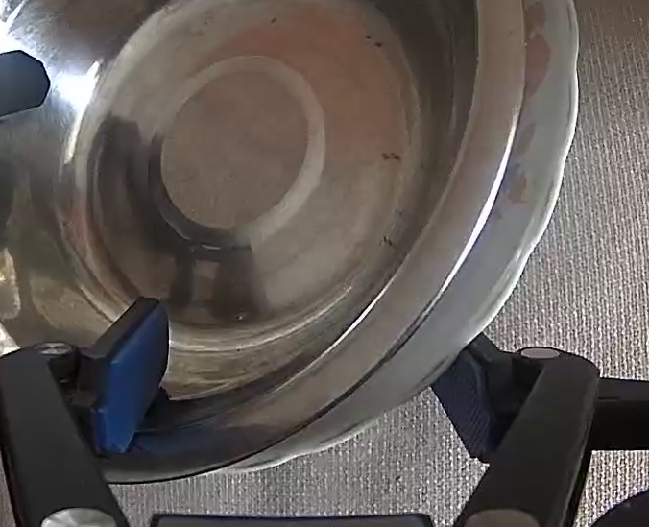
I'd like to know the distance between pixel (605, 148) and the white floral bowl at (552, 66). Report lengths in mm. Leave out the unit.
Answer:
65
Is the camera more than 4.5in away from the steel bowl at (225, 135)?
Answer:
yes
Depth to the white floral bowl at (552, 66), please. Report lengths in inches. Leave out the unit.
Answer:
4.2
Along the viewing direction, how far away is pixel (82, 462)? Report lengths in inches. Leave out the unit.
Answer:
2.7
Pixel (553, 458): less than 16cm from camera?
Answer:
yes
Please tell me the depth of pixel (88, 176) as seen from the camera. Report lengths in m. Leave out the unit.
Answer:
0.172
